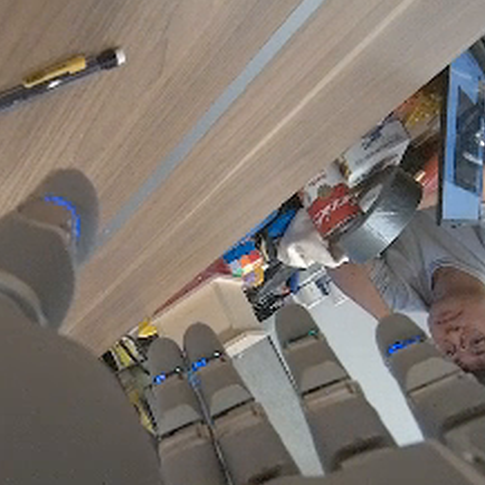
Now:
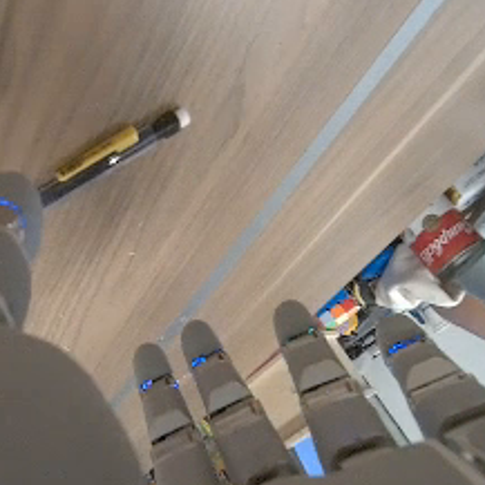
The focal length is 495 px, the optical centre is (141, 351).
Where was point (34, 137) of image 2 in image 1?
[11, 49]
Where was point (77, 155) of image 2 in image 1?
[40, 69]
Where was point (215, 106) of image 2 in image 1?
[145, 52]
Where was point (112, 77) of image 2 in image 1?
[72, 15]
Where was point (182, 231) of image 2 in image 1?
[114, 149]
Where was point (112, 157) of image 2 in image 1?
[66, 76]
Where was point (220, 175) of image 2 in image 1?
[147, 107]
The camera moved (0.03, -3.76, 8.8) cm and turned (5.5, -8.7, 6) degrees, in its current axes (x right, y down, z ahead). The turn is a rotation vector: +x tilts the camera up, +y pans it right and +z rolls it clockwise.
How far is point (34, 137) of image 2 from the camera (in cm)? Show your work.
Match in image 1: (11, 49)
Lens distortion: small, but non-square pixels can throw off triangulation
Depth by eye ≈ 18.1 cm
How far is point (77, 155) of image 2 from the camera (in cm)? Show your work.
Match in image 1: (40, 69)
Lens distortion: small, but non-square pixels can throw off triangulation
Depth by eye ≈ 19.9 cm
